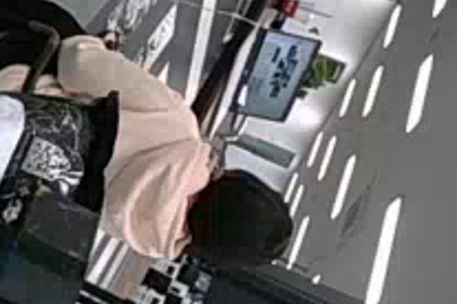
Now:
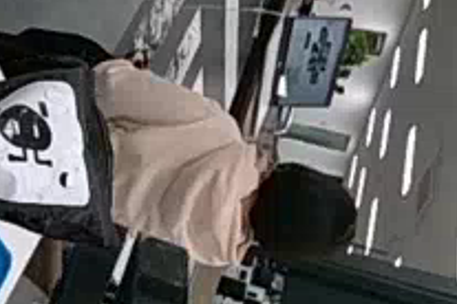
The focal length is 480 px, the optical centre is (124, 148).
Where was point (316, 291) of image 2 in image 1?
[238, 296]
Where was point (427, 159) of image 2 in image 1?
[359, 188]
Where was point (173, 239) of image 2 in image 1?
[114, 223]
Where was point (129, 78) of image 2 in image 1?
[97, 57]
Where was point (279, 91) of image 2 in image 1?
[239, 99]
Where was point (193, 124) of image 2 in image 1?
[153, 114]
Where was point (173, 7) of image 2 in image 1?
out of view
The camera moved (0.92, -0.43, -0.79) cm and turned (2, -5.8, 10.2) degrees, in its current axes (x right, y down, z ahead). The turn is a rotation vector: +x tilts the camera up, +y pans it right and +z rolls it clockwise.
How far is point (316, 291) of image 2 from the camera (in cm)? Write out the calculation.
Same point in image 1: (238, 296)
Lens distortion: small
With the camera's turn undone = (238, 296) rotated by (-2, 5.8, -10.2) degrees = (320, 292)
Disparity in x = 320 - 316 = 4 px, too small to triangulate
Depth ~ 182.6 cm
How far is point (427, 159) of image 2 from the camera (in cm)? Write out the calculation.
Same point in image 1: (359, 188)
Lens distortion: small
With the camera's turn undone = (359, 188) rotated by (-2, 5.8, -10.2) degrees = (428, 158)
Disparity in x = 428 - 427 = 1 px, too small to triangulate
Depth ~ 603.6 cm
